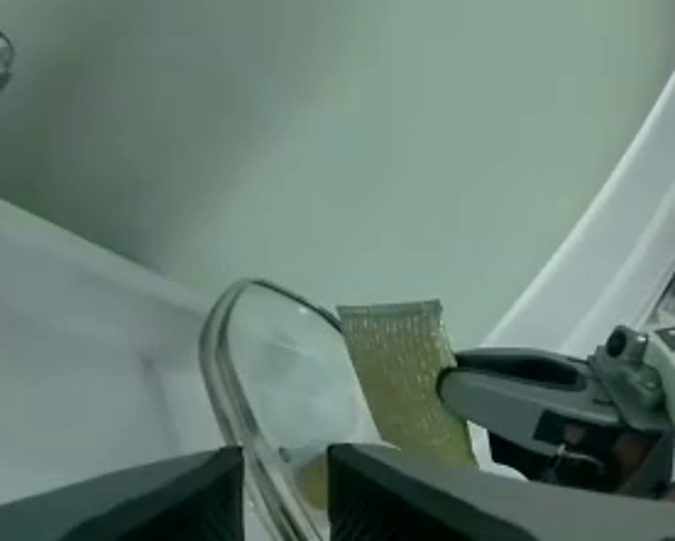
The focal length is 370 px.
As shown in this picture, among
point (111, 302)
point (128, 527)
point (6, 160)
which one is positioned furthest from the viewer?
point (6, 160)

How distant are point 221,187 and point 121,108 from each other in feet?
0.393

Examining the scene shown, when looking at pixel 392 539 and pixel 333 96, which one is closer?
pixel 392 539

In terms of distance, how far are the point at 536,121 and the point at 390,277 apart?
15.98 inches

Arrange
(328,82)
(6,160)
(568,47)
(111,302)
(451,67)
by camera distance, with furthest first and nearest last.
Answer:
(568,47)
(451,67)
(328,82)
(6,160)
(111,302)

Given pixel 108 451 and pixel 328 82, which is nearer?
pixel 108 451

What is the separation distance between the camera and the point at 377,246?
0.527 meters

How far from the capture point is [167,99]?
27.3 cm

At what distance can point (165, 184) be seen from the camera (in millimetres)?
308

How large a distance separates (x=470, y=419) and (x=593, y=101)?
2.894 feet

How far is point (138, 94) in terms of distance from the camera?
0.256m

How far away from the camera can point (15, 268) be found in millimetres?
139

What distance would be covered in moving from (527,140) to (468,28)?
28.6cm

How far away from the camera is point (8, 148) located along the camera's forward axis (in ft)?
0.694

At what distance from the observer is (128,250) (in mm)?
315

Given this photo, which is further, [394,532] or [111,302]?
[111,302]

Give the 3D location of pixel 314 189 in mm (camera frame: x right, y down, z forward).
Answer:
(-25, -92, 413)

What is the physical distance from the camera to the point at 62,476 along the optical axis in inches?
4.50

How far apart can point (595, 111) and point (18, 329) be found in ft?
3.537

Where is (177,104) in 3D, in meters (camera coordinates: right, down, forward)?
(-0.133, -0.143, 0.279)

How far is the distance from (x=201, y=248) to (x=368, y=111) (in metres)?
0.239

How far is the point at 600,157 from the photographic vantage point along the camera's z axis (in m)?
0.941

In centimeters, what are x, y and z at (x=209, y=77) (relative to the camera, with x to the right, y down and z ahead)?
(-10.7, -16.8, 28.4)
